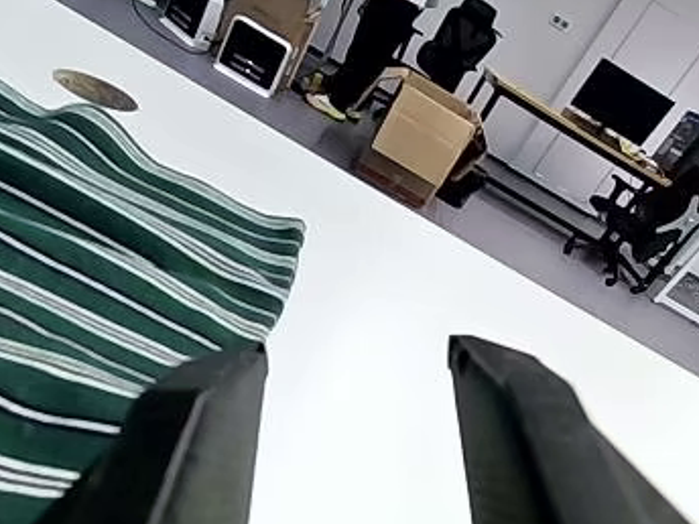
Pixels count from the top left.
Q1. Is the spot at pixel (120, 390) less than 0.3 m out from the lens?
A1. Yes

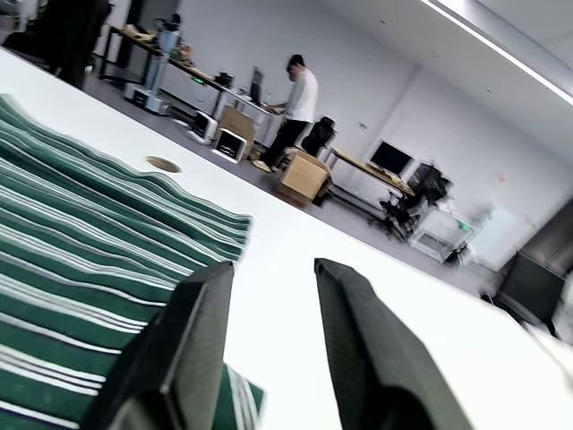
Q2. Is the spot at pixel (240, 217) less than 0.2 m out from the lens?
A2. No

